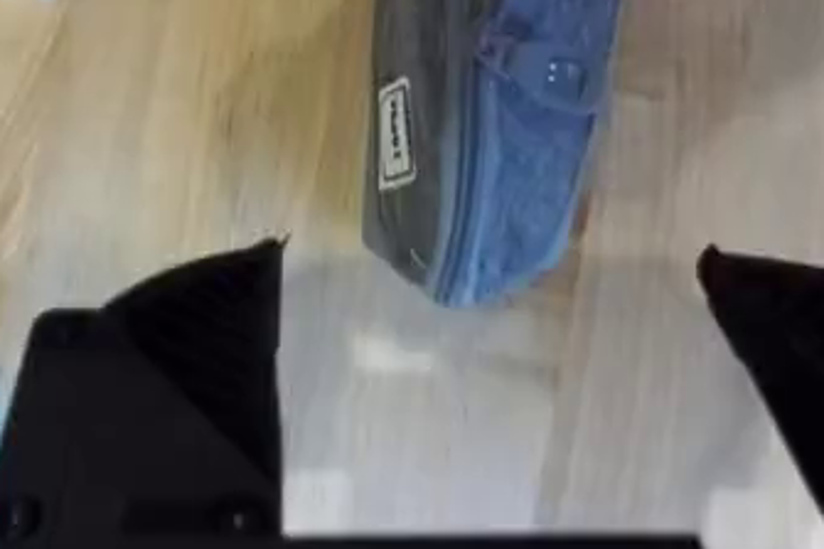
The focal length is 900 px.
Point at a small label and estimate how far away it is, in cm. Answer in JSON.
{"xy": [394, 139], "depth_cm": 31.2}
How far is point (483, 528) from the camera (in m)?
0.337
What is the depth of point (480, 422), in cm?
34.2
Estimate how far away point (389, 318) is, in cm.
35.4
